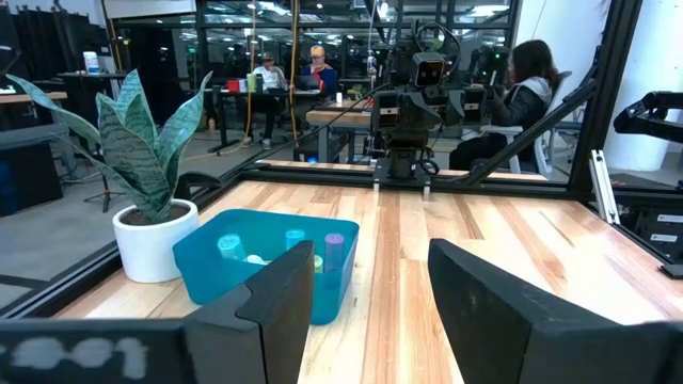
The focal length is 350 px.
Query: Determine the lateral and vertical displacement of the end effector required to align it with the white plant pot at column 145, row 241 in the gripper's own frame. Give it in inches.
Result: You'd move 9.3 inches left and 5.0 inches down.
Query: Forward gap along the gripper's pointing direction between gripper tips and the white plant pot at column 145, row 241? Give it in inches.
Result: Approximately 9.9 inches.
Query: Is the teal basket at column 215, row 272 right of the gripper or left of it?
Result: From what I can see, left.
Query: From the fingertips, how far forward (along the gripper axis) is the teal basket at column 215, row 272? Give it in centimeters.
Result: 20.8 centimeters.
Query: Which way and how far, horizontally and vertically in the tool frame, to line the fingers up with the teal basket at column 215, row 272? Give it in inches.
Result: You'd move 5.6 inches left and 5.5 inches down.
